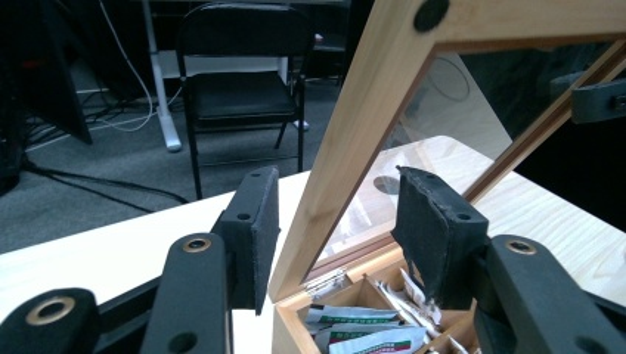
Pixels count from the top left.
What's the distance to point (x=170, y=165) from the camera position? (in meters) The depth is 1.520m.
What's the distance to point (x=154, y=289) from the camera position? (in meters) The depth is 0.066m.
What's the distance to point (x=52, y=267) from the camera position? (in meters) The depth is 0.327m.
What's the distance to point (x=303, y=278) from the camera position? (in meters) The depth is 0.226m.
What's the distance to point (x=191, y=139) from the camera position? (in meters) The depth is 1.174m.
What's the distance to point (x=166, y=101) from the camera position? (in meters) The depth is 1.778m.
